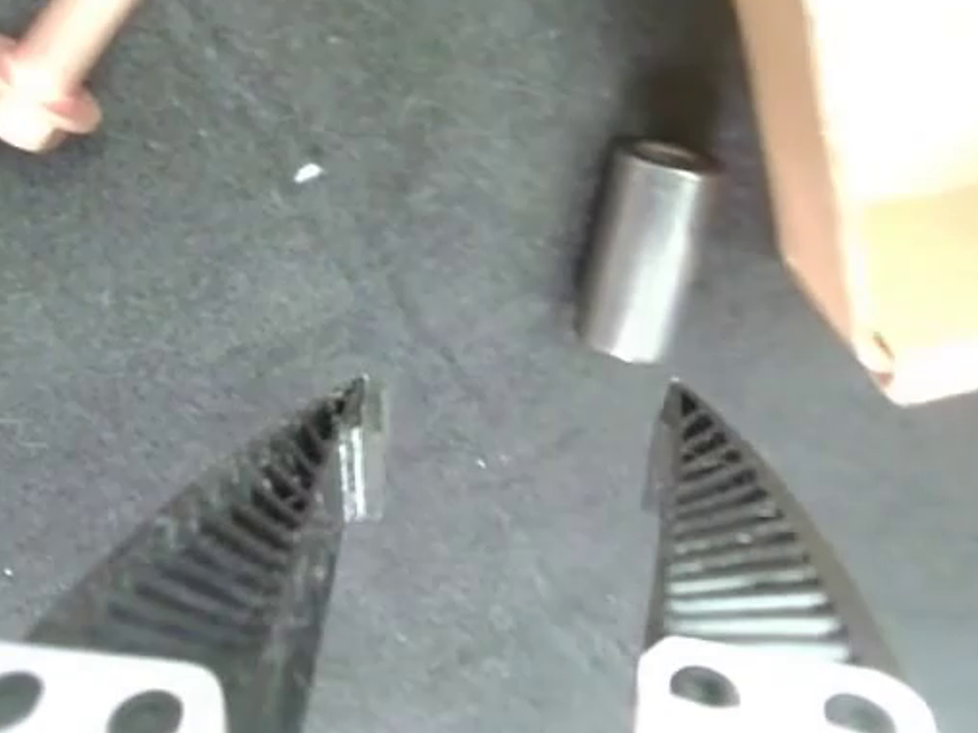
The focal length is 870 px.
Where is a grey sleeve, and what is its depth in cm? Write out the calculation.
Position in the image: (647, 253)
Opposite edges: (614, 356), (672, 144)
Size in pixels = sqrt((672 - 614)^2 + (356 - 144)^2) = 220 px
Actual size: about 4.1 cm
Distance = focal length * actual size / size in pixels = 870 * 4.1 / 220 = 16.2 cm
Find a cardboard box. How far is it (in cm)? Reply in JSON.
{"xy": [880, 54], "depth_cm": 15.0}
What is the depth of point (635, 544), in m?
0.197
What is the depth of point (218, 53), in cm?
15.3
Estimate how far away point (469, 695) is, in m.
0.216
